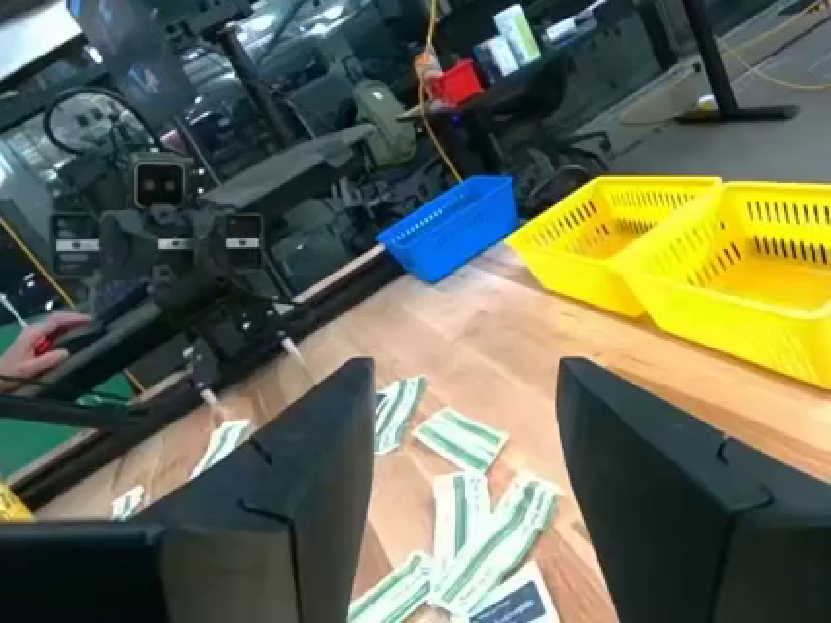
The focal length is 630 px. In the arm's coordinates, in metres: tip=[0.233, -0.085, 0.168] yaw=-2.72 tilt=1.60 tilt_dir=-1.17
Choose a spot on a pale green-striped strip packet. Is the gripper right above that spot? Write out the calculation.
Pale green-striped strip packet: at (396, 596)
Going straight down, the gripper lands: below the picture
Gap right in the picture ≈ -0.116 m
Gap up in the picture ≈ 0.159 m
Picture right, in the arm's axes = (cos(yaw), sin(yaw)) = (cos(-2.72), sin(-2.72)) = (-0.912, -0.409)
Picture up, in the arm's axes = (-sin(yaw), cos(yaw)) = (0.409, -0.912)
Move = gap right * picture right + gap up * picture up = -0.116 * (-0.912, -0.409) + 0.159 * (0.409, -0.912) = (0.171, -0.098) m
Target = tip + move = (0.233, -0.085) + (0.171, -0.098) = (0.404, -0.183) m
Distance to move = sqrt(0.171^2 + (-0.098)^2) = 0.197 m
Lined up (within 0.02 m)? 0.197 >= 0.02, so no
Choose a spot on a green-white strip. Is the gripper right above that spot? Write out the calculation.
Green-white strip: at (495, 551)
Going straight down, the gripper lands: below the picture
Gap right in the picture ≈ -0.059 m
Gap up in the picture ≈ 0.161 m
Picture right, in the arm's axes = (cos(yaw), sin(yaw)) = (cos(-2.72), sin(-2.72)) = (-0.912, -0.409)
Picture up, in the arm's axes = (-sin(yaw), cos(yaw)) = (0.409, -0.912)
Move = gap right * picture right + gap up * picture up = -0.059 * (-0.912, -0.409) + 0.161 * (0.409, -0.912) = (0.120, -0.123) m
Target = tip + move = (0.233, -0.085) + (0.120, -0.123) = (0.353, -0.208) m
Distance to move = sqrt(0.120^2 + (-0.123)^2) = 0.172 m
Lined up (within 0.02 m)? 0.172 >= 0.02, so no
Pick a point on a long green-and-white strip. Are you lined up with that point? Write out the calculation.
Long green-and-white strip: at (462, 489)
Going straight down, the gripper lands: below the picture
Gap right in the picture ≈ -0.072 m
Gap up in the picture ≈ 0.216 m
Picture right, in the arm's axes = (cos(yaw), sin(yaw)) = (cos(-2.72), sin(-2.72)) = (-0.912, -0.409)
Picture up, in the arm's axes = (-sin(yaw), cos(yaw)) = (0.409, -0.912)
Move = gap right * picture right + gap up * picture up = -0.072 * (-0.912, -0.409) + 0.216 * (0.409, -0.912) = (0.154, -0.168) m
Target = tip + move = (0.233, -0.085) + (0.154, -0.168) = (0.387, -0.253) m
Distance to move = sqrt(0.154^2 + (-0.168)^2) = 0.228 m
Lined up (within 0.02 m)? 0.228 >= 0.02, so no
